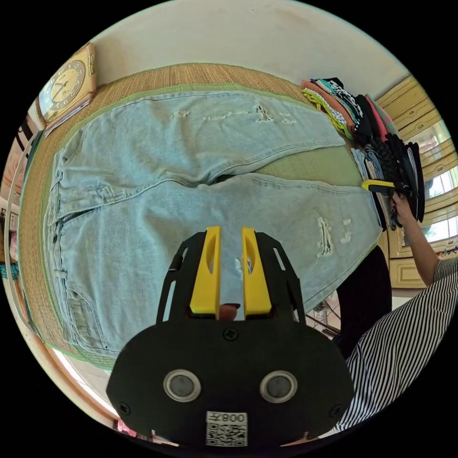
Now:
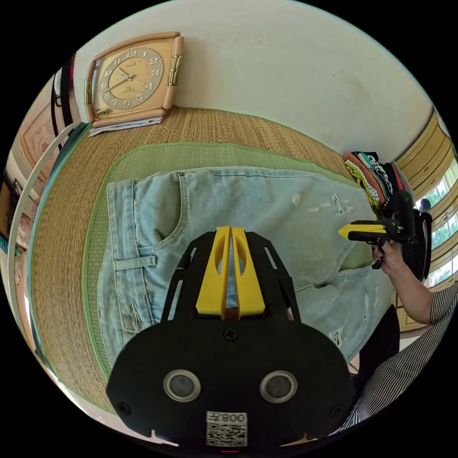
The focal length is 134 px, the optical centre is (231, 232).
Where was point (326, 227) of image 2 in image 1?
[229, 130]
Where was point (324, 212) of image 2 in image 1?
[230, 118]
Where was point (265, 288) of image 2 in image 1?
on the gripper
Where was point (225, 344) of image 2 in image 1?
on the gripper
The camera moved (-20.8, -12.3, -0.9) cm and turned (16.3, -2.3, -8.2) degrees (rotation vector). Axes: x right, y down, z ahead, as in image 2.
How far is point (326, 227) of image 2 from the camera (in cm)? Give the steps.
Match in image 1: (229, 130)
Lens distortion: too large to triangulate
Depth by eye ≈ 28.8 cm
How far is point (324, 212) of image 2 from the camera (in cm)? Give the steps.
Match in image 1: (230, 118)
Lens distortion: too large to triangulate
Depth by eye ≈ 30.5 cm
